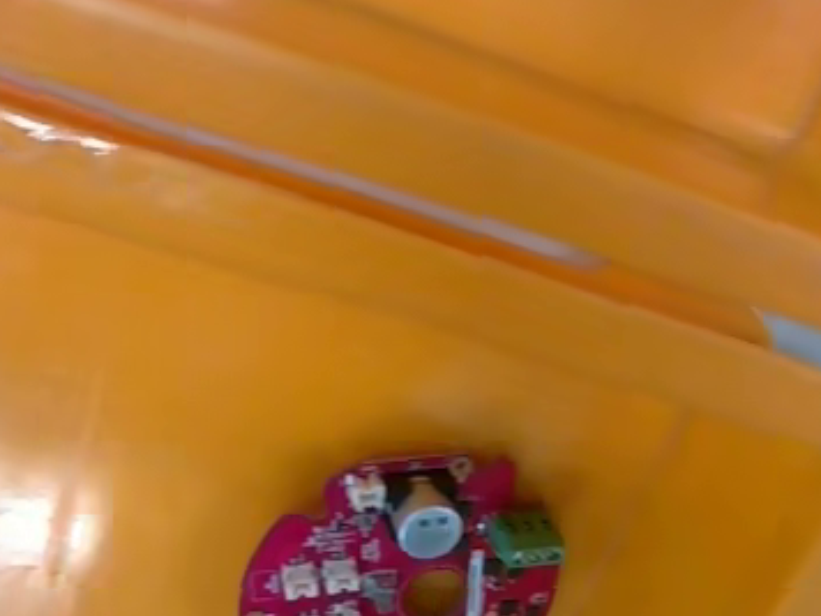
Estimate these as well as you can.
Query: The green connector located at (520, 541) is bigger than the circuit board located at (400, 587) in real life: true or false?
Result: false
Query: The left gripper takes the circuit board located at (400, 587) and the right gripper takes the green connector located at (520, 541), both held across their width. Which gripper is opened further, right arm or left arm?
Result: left arm
